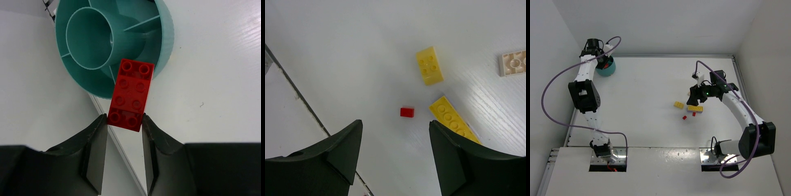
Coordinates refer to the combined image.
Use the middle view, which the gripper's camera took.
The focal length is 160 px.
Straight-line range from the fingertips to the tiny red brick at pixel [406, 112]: 15.0 cm.
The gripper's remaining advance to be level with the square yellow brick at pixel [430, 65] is 13.5 cm.
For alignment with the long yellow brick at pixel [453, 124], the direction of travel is right.
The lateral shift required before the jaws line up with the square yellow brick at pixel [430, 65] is 5.7 cm to the right.
